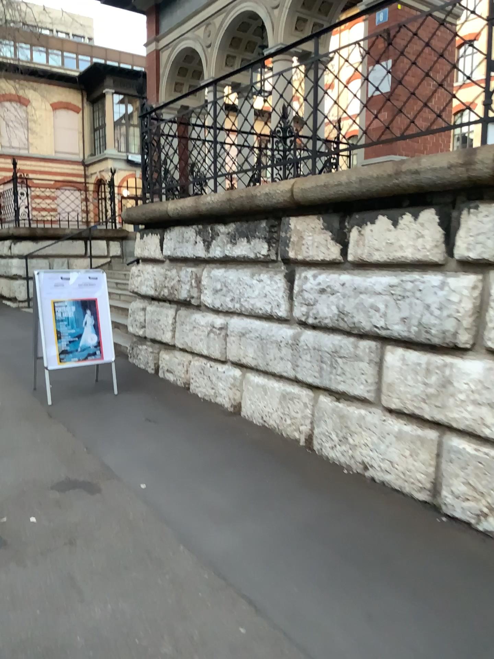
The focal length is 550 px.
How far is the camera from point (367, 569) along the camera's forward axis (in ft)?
8.09

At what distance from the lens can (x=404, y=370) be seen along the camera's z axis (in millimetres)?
3201

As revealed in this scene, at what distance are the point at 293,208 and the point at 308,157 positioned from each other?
1.24ft

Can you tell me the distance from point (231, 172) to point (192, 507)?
286cm

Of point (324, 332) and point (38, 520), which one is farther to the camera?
point (324, 332)

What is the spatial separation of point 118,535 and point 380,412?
5.53ft

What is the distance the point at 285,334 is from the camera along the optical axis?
4.11 m

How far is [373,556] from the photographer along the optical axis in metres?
2.56

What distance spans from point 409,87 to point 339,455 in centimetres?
234

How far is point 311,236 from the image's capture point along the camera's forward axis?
3.91 meters

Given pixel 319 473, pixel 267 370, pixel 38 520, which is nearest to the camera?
pixel 38 520

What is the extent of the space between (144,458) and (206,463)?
1.41 feet

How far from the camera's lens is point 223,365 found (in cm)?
480

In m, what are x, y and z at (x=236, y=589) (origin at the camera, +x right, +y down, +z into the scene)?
(-0.04, 1.14, 2.33)

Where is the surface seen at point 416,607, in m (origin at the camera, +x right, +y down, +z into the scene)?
(0.69, 1.15, 2.21)

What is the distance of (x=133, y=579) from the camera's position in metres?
2.39

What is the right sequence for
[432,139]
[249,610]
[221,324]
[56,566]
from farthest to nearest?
[221,324] → [432,139] → [56,566] → [249,610]

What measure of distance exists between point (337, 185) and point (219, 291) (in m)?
1.73

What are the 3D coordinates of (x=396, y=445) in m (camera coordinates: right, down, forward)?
(0.90, 0.73, 3.25)

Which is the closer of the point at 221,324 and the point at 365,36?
the point at 365,36

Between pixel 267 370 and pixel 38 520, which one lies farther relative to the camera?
pixel 267 370

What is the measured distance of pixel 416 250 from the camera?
3123mm

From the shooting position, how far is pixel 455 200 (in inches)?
117
